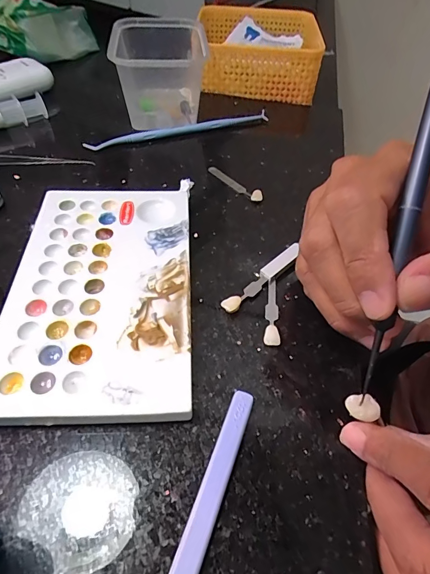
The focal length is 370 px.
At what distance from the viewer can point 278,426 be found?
0.546ft

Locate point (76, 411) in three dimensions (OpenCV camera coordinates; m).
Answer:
(-0.057, 0.052, 0.156)

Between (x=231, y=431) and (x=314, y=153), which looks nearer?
(x=231, y=431)

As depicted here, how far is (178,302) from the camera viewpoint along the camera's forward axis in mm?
194

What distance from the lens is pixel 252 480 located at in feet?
0.498

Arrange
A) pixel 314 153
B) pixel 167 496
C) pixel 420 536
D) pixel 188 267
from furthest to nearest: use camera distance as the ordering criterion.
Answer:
pixel 314 153 > pixel 188 267 > pixel 167 496 > pixel 420 536

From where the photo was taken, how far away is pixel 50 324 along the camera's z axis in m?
0.183

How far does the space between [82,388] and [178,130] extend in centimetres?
24.2

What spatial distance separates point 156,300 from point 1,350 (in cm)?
7.4

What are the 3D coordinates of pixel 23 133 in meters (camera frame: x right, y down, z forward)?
(-0.169, -0.135, 0.330)

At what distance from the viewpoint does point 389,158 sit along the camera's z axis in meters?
0.147

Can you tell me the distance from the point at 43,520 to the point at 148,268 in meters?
0.123

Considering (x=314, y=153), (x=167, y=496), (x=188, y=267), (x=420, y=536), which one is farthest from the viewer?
(x=314, y=153)

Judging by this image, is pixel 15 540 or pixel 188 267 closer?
pixel 15 540

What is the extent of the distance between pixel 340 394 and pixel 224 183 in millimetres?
175

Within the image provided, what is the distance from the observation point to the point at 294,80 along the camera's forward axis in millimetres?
374

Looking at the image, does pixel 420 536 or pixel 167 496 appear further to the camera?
pixel 167 496

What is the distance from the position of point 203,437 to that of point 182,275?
0.280 feet

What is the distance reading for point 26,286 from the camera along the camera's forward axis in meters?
0.196

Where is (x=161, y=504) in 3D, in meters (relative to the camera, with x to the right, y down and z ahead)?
(-0.021, 0.084, 0.145)

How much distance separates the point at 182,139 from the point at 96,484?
0.892ft

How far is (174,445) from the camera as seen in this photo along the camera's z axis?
0.160 m

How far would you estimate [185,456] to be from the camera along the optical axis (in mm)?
157
